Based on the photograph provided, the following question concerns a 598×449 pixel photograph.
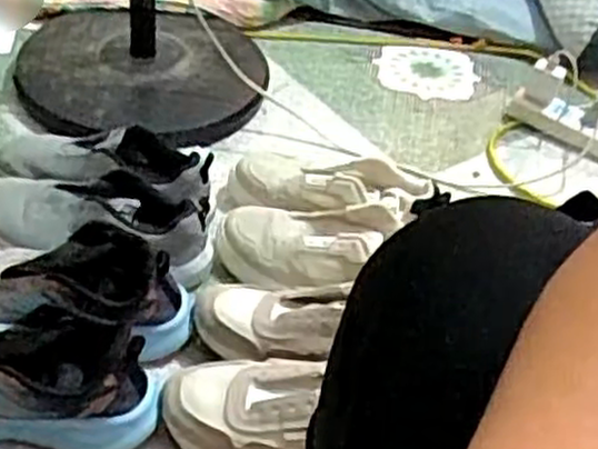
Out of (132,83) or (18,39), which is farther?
(18,39)

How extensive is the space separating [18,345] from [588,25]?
963 millimetres

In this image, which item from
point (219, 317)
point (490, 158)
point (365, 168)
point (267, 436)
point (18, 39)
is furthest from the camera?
point (18, 39)

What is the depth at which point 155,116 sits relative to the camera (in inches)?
47.92

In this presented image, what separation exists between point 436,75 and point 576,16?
0.226 m

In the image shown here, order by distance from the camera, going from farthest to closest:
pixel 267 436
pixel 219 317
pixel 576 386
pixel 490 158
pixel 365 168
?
pixel 490 158
pixel 365 168
pixel 219 317
pixel 267 436
pixel 576 386

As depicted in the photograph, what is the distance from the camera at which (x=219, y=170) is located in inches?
46.49

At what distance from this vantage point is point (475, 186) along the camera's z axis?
3.822 ft

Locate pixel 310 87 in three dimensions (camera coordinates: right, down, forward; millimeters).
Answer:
(18, -210, 1320)

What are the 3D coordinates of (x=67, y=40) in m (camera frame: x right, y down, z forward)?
(-0.349, -0.277, 1.289)

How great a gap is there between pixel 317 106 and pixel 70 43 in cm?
37.8

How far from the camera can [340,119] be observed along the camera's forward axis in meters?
1.270

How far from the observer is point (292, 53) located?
1366 mm

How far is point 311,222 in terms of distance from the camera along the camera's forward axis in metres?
0.981

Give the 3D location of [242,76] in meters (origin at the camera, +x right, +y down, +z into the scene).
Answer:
(-0.076, -0.201, 1.165)

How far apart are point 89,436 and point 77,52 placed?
0.643 meters

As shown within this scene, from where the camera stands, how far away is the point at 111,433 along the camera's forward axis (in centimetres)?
80.7

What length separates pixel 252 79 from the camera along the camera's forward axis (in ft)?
3.903

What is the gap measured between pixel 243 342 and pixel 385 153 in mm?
432

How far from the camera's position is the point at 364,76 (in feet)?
4.410

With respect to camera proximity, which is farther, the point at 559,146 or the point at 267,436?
the point at 559,146

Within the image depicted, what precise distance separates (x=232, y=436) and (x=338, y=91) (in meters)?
0.673
